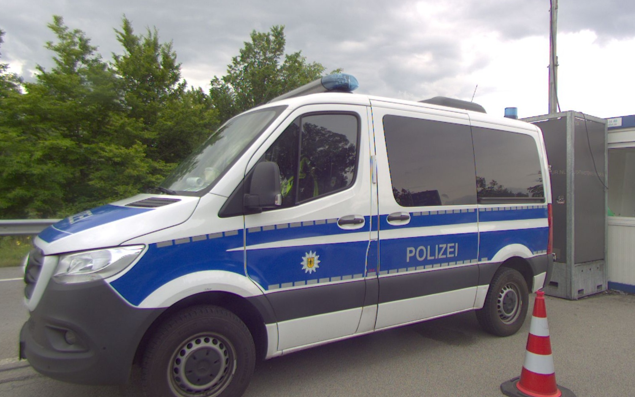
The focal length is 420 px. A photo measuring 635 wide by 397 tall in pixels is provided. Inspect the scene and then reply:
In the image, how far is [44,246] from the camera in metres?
2.61

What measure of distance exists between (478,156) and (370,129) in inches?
52.5

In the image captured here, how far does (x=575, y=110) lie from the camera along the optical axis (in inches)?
237

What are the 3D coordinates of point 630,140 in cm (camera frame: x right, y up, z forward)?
(503, 90, 641)

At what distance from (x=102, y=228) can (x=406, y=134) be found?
2541mm

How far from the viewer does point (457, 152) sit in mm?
3925

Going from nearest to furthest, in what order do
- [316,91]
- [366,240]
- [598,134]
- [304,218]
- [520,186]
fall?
[304,218] < [366,240] < [316,91] < [520,186] < [598,134]

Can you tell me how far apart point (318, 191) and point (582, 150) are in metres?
4.81

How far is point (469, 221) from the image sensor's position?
159 inches

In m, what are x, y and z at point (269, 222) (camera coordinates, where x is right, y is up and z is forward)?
(-0.34, -0.16, 2.94)

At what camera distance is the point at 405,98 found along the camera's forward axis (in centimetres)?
373

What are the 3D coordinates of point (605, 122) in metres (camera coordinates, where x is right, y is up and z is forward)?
(4.79, 1.21, 6.66)

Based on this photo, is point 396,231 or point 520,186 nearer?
point 396,231

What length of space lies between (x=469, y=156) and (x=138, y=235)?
2981 millimetres

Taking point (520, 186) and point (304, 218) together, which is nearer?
point (304, 218)

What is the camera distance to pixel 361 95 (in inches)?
137

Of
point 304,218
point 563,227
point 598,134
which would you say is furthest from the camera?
point 598,134

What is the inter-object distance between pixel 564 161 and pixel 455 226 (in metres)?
3.21

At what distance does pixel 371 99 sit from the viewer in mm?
3525

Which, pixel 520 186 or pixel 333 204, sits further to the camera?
pixel 520 186

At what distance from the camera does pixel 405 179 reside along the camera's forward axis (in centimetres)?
353

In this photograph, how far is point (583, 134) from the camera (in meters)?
6.27

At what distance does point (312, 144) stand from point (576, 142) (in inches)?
174
